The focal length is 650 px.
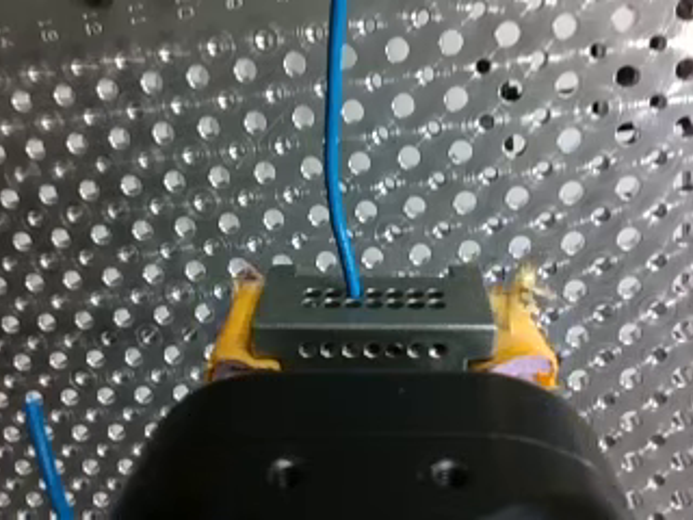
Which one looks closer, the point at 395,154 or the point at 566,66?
the point at 566,66

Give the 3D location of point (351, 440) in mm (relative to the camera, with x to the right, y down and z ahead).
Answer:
(1, 21, 76)

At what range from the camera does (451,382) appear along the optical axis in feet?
0.279

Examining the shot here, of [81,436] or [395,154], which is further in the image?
[81,436]

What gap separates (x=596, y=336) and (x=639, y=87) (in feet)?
0.321

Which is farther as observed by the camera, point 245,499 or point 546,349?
point 546,349

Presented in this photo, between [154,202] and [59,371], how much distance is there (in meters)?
0.104

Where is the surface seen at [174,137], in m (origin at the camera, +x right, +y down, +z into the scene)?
(-0.071, -0.051, 0.272)

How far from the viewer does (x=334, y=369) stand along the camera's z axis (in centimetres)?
11.7

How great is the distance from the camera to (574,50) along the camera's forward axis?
0.756ft

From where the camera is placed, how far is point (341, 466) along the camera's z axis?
0.237ft

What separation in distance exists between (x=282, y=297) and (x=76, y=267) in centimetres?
20.9

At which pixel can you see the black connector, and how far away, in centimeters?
[362, 321], 11.4 centimeters

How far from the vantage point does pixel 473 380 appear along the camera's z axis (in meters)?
0.085

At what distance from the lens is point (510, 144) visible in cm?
24.7

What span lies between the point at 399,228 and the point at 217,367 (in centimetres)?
15.7

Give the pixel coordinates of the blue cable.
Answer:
(334, 141)

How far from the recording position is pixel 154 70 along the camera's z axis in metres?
0.265

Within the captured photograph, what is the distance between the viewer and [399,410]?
8.0cm
